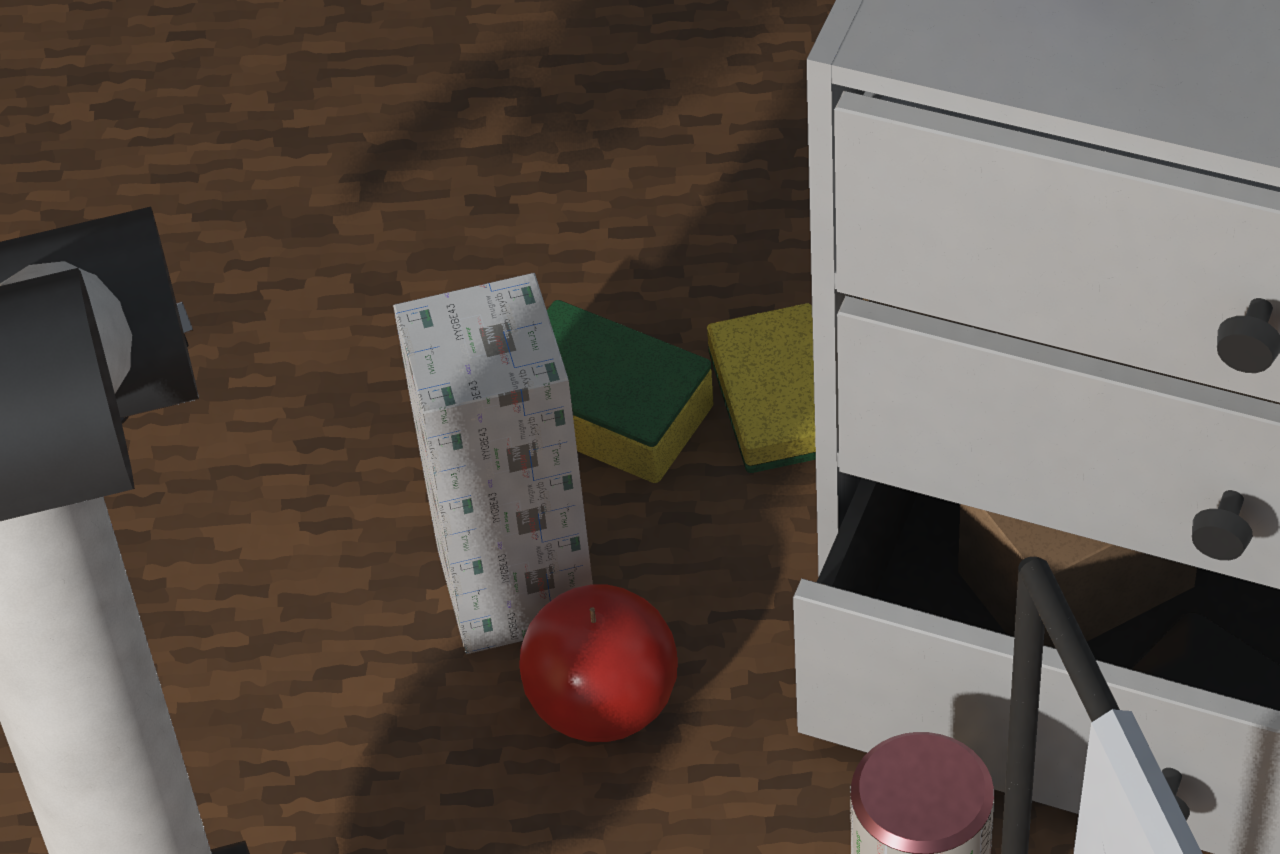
point (954,825) distance to camera (m)	1.4
depth reading for the sponge near (629,391) (m)	1.7
point (394,400) or the box near (496,454) in front	box near (496,454)
point (994,641) depth from viewpoint (m)	1.5
the box near (496,454) to the sponge near (629,391) dist (m)	0.2
straight-line distance point (919,135) to point (279,684) (m)	0.5
